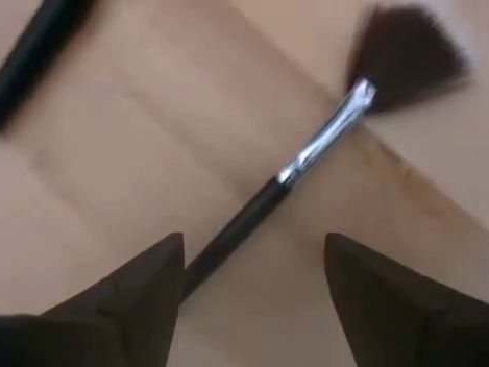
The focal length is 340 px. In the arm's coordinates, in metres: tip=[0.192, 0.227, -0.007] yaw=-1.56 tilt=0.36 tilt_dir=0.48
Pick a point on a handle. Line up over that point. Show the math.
Handle: pixel (39, 38)
Spot straight below the gripper: (259, 242)
Error right in the picture ~ -0.079 m
Error up in the picture ~ 0.073 m
Picture right, in the arm's axes = (cos(yaw), sin(yaw)) = (cos(-1.56), sin(-1.56)) = (0.011, -1.000)
Picture up, in the arm's axes = (-sin(yaw), cos(yaw)) = (1.000, 0.011)
Move = error right * picture right + error up * picture up = -0.079 * (0.011, -1.000) + 0.073 * (1.000, 0.011) = (0.072, 0.080) m
New position = tip + move = (0.192, 0.227) + (0.072, 0.080) = (0.264, 0.307) m
Length of the move = sqrt(0.072**2 + 0.080**2) = 0.108 m
Already lined up (within 0.02 m)? 0.108 >= 0.02, so no
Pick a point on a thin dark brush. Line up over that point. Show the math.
Thin dark brush: pixel (408, 57)
Spot straight below the gripper: (259, 242)
Error right in the picture ~ 0.047 m
Error up in the picture ~ 0.061 m
Picture right, in the arm's axes = (cos(yaw), sin(yaw)) = (cos(-1.56), sin(-1.56)) = (0.011, -1.000)
Picture up, in the arm's axes = (-sin(yaw), cos(yaw)) = (1.000, 0.011)
Move = error right * picture right + error up * picture up = 0.047 * (0.011, -1.000) + 0.061 * (1.000, 0.011) = (0.062, -0.046) m
New position = tip + move = (0.192, 0.227) + (0.062, -0.046) = (0.254, 0.181) m
Length of the move = sqrt(0.062**2 + (-0.046)**2) = 0.077 m
Already lined up (within 0.02 m)? 0.077 >= 0.02, so no
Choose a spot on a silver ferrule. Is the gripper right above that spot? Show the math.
Silver ferrule: pixel (357, 104)
Spot straight below the gripper: (259, 242)
Error right in the picture ~ 0.031 m
Error up in the picture ~ 0.047 m
Picture right, in the arm's axes = (cos(yaw), sin(yaw)) = (cos(-1.56), sin(-1.56)) = (0.011, -1.000)
Picture up, in the arm's axes = (-sin(yaw), cos(yaw)) = (1.000, 0.011)
Move = error right * picture right + error up * picture up = 0.031 * (0.011, -1.000) + 0.047 * (1.000, 0.011) = (0.047, -0.030) m
New position = tip + move = (0.192, 0.227) + (0.047, -0.030) = (0.239, 0.197) m
Length of the move = sqrt(0.047**2 + (-0.030)**2) = 0.056 m
Lined up (within 0.02 m)? 0.056 >= 0.02, so no
